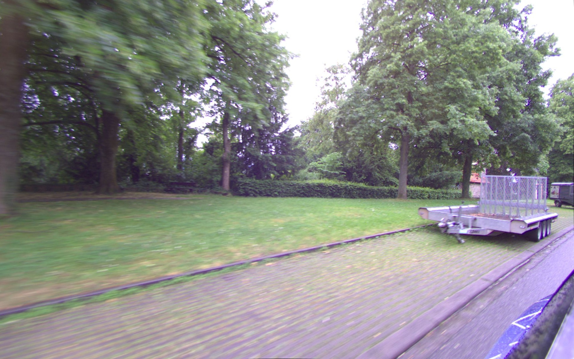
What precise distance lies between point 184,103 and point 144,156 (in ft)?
49.0

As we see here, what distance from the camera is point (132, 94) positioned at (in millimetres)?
3886

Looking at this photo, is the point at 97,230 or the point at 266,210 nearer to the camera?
the point at 97,230

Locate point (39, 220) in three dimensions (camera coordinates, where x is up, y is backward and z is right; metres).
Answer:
(-0.80, -5.57, -4.57)

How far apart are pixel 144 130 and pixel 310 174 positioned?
13.0 m

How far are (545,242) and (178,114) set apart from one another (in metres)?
22.7

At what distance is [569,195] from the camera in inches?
764

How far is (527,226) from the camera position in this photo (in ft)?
21.3

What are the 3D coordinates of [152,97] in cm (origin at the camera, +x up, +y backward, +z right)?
(159, -623, -275)

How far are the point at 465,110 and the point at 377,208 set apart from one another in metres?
6.36

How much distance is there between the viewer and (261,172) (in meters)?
20.1

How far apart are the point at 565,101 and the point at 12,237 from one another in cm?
5166

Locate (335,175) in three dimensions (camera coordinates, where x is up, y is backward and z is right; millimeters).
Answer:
(35, -28970, 5131)

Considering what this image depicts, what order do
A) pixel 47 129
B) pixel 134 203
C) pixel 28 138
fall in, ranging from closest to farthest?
pixel 134 203, pixel 47 129, pixel 28 138

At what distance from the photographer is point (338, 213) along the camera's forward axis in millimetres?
9217

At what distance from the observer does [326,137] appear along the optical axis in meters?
30.6

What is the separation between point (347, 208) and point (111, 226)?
7.51 meters

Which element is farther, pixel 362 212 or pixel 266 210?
pixel 362 212

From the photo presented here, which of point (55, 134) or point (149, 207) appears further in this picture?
point (55, 134)

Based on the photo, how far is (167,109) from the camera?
23.9 metres

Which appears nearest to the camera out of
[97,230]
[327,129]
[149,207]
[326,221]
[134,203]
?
[97,230]

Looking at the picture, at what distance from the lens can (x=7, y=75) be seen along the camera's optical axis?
5.35 m

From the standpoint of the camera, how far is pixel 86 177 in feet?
60.7
